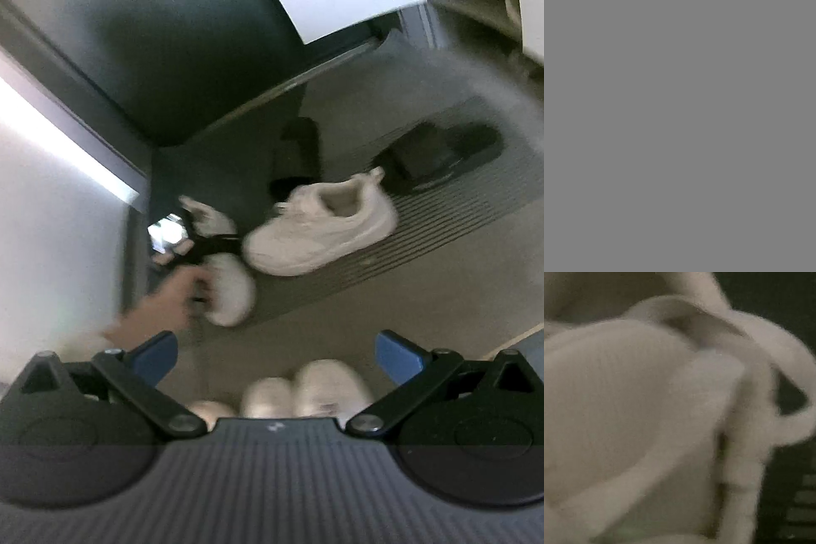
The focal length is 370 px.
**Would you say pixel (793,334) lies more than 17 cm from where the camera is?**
Yes.

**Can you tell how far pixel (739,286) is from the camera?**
24.7 cm.

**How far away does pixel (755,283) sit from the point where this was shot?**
25.0 cm.

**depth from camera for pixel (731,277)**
25.0 cm.

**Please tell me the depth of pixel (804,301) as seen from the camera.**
24.9 cm.

